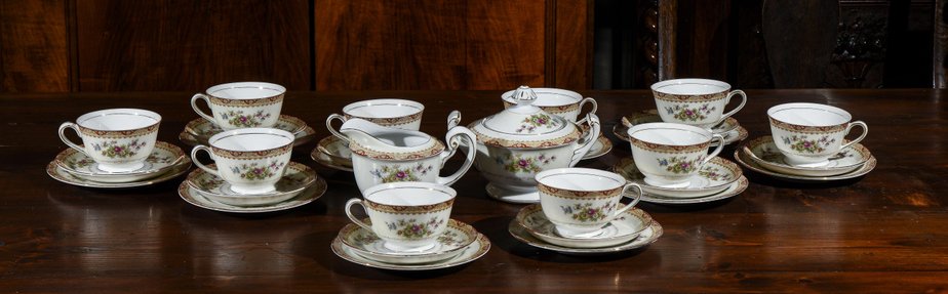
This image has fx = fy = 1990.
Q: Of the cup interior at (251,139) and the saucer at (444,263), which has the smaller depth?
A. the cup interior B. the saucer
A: B.
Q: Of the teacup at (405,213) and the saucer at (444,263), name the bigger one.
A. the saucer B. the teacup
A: A.
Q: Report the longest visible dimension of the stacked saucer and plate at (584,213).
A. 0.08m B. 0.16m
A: B.
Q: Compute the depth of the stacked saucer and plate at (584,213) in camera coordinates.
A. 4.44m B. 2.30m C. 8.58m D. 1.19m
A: B.
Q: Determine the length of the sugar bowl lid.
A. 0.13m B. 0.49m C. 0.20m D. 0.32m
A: A.
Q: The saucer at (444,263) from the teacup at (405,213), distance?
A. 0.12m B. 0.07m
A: B.
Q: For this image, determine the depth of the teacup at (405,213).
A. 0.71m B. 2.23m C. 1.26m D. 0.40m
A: B.
